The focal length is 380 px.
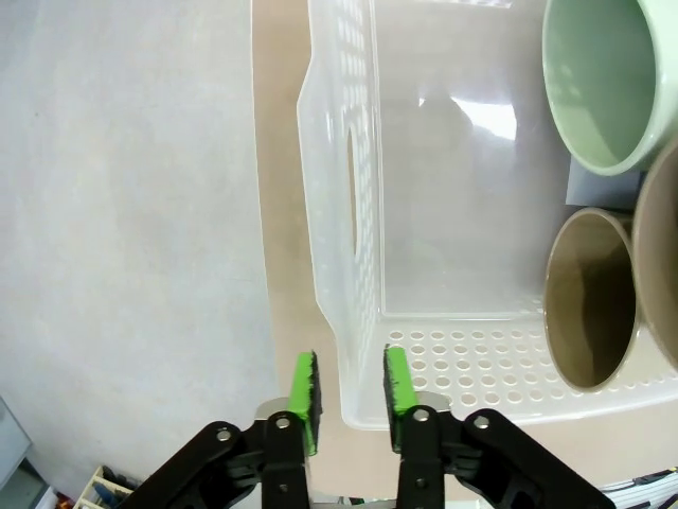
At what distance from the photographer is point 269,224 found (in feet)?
0.690

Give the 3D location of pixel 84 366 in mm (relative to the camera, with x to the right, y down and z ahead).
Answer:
(-1311, 550, 1615)

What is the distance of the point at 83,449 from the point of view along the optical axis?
211.3 cm

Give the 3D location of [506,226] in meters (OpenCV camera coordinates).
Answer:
(0.091, -0.018, 0.193)

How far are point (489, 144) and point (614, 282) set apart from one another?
0.107 metres

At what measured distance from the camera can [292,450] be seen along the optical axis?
9.0 centimetres

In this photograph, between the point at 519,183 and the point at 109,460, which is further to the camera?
the point at 109,460

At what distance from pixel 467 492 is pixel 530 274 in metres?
0.243

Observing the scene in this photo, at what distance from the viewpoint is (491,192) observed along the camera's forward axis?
187 millimetres

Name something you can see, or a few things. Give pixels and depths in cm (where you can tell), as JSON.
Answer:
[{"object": "basket", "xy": [350, 191]}, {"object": "mint cup", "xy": [604, 80], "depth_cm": 14.1}]

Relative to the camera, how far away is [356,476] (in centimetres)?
31.1

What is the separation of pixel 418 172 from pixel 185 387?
5.374ft

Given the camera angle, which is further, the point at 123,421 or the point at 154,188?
the point at 123,421

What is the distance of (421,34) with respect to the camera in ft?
0.514

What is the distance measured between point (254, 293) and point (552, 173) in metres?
1.164

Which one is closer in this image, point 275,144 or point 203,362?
point 275,144

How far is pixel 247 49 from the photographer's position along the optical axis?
929 millimetres

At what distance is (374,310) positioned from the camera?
21.2 cm
